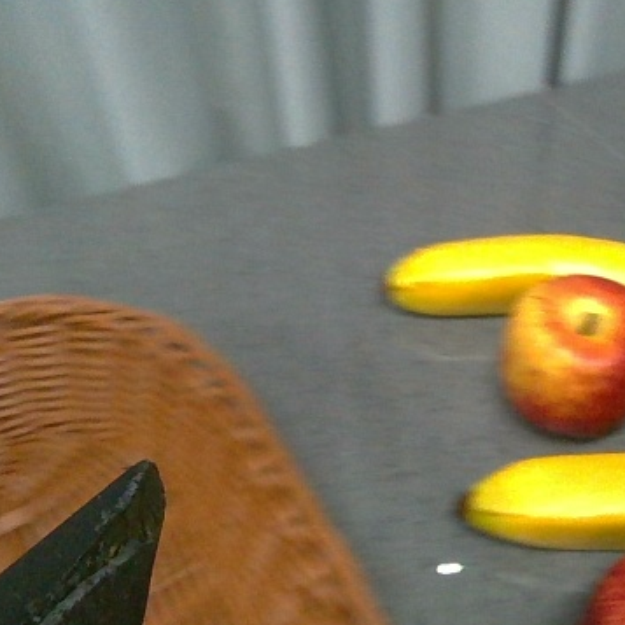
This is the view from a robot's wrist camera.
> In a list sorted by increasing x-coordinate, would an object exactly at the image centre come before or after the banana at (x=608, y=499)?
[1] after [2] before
2
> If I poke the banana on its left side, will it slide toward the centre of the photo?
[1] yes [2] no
2
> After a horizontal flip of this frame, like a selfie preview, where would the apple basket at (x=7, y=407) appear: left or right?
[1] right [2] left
1
